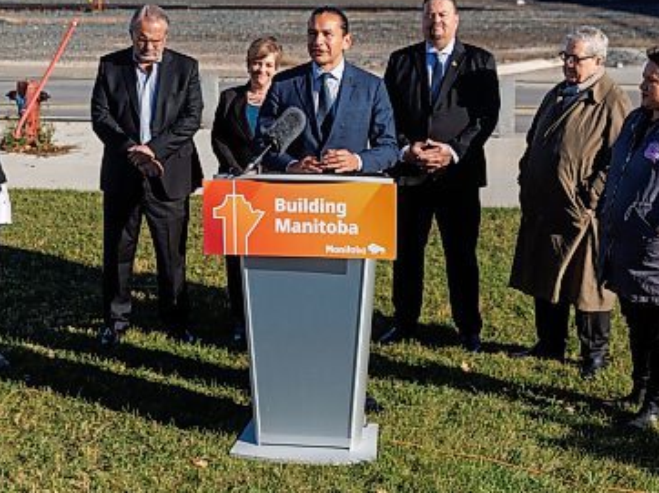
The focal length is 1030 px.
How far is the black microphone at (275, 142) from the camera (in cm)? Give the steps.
Edge pixels: (302, 110), (243, 175)
Actual size parallel to the image plane: about 37.8 cm
Apparent size = sqrt((302 - 243)^2 + (175 - 110)^2) = 88 px
Depth = focal length * actual size / apparent size = 1030 * 37.8 / 88 = 442.4 cm
